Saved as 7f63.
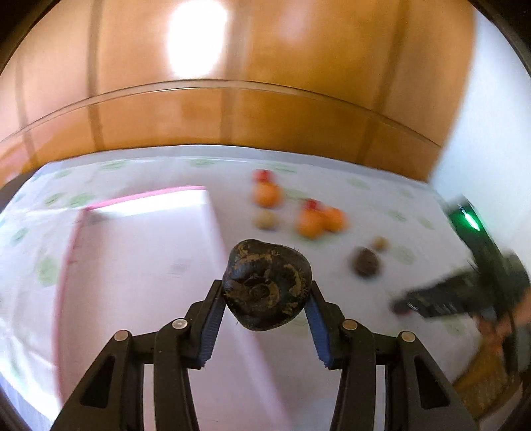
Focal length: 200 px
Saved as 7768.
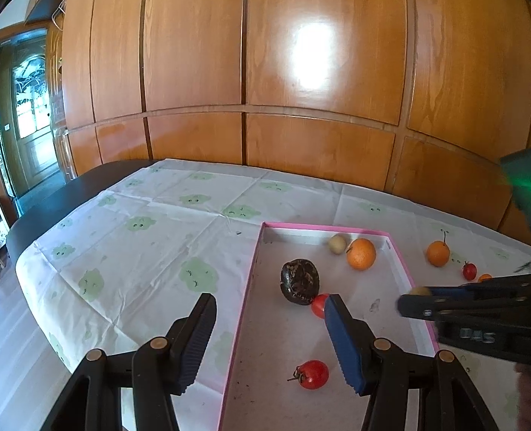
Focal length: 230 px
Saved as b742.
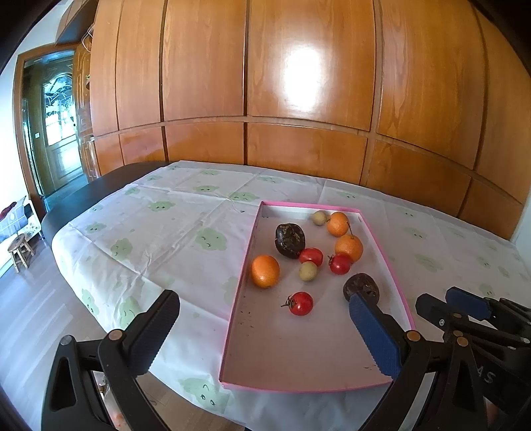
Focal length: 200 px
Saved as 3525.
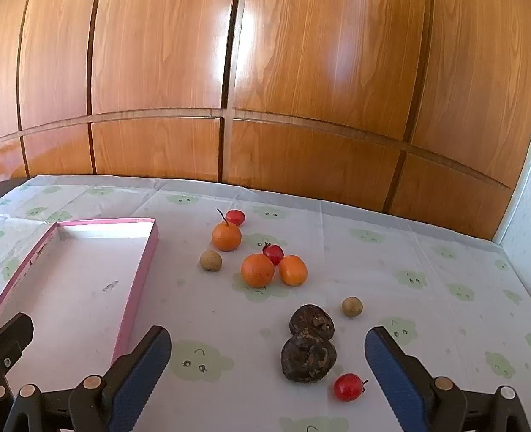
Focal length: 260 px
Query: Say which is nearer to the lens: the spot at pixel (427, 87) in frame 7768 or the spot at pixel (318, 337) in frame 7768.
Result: The spot at pixel (318, 337) in frame 7768
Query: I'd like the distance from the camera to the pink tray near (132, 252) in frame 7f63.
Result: Approximately 20.5 cm
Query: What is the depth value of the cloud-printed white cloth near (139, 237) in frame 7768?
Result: Approximately 33.5 cm
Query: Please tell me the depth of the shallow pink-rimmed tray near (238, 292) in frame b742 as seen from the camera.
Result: Approximately 19.7 cm
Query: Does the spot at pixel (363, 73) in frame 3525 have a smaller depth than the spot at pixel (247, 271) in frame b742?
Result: No
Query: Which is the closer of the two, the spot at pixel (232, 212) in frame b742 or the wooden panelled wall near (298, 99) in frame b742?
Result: The spot at pixel (232, 212) in frame b742
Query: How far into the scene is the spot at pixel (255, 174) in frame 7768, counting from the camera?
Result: Approximately 53.6 cm
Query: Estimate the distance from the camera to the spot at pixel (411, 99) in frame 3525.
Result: Approximately 43.6 cm
